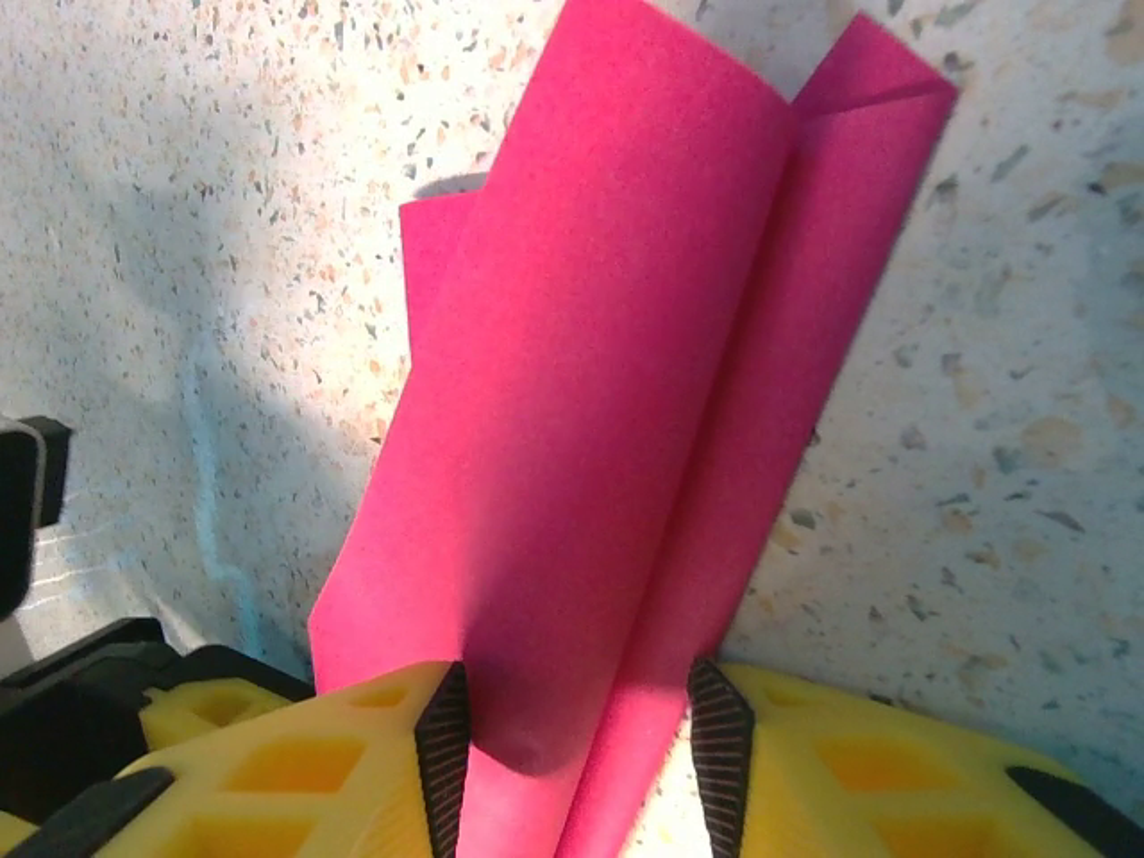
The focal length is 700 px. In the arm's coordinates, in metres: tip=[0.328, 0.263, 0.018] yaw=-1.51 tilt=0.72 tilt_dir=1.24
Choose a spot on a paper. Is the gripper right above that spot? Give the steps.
Paper: pixel (581, 420)
Spot straight below the gripper: (594, 689)
Offset right in the image ≈ 0.001 m
Offset up in the image ≈ 0.038 m
Image right, in the arm's axes = (cos(yaw), sin(yaw)) = (cos(-1.51), sin(-1.51)) = (0.061, -0.998)
Image up, in the arm's axes = (-sin(yaw), cos(yaw)) = (0.998, 0.061)
Move = offset right × image right + offset up × image up = 0.001 × (0.061, -0.998) + 0.038 × (0.998, 0.061) = (0.038, 0.001) m
New position = tip + move = (0.328, 0.263) + (0.038, 0.001) = (0.366, 0.264) m
Distance to move = √(0.038² + 0.001²) = 0.038 m
Lined up (within 0.02 m)? 0.038 ≥ 0.02, so no
